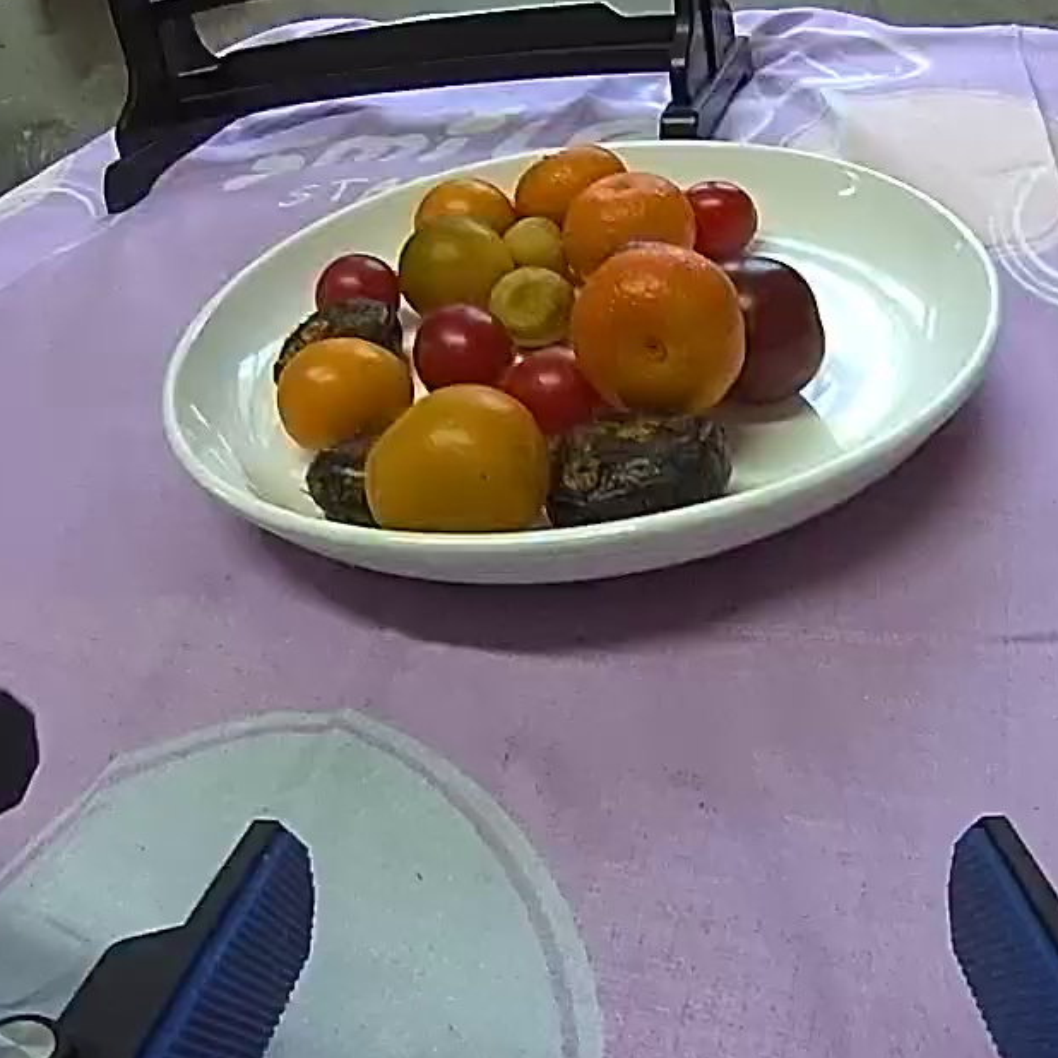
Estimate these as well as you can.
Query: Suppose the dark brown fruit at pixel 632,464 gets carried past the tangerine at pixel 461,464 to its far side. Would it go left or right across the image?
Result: Left
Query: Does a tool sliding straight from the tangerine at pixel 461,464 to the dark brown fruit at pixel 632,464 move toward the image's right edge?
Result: Yes
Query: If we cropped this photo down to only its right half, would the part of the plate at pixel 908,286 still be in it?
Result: Yes
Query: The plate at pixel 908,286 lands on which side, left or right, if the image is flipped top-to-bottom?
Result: Right
